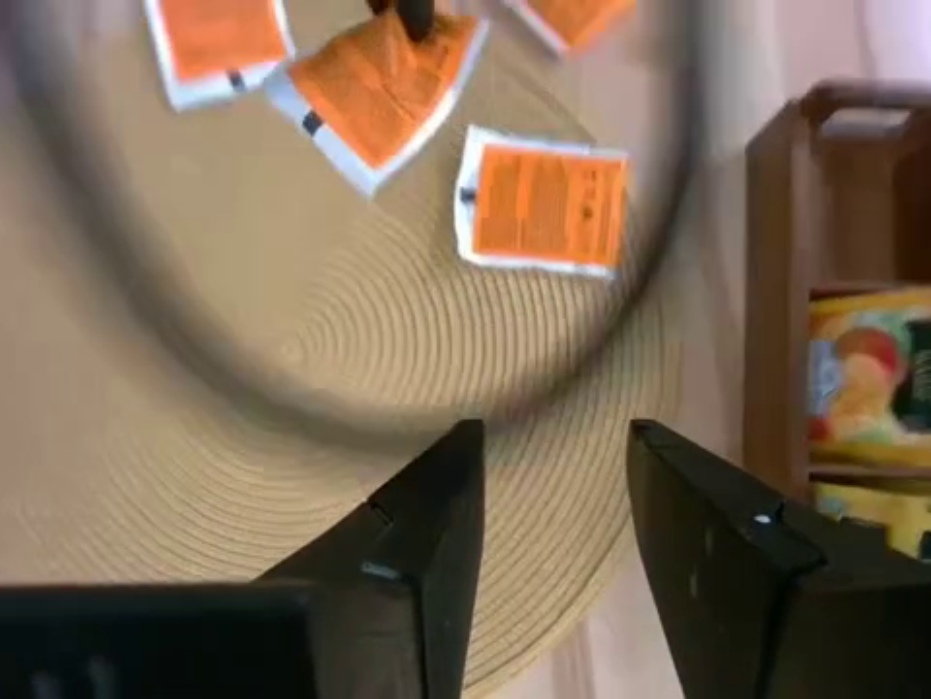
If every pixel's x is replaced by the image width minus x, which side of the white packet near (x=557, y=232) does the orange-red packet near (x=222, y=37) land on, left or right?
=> Right
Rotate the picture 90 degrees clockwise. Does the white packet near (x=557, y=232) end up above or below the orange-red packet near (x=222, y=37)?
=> Below
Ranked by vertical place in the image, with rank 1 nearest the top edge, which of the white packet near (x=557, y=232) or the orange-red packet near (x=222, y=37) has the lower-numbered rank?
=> The orange-red packet
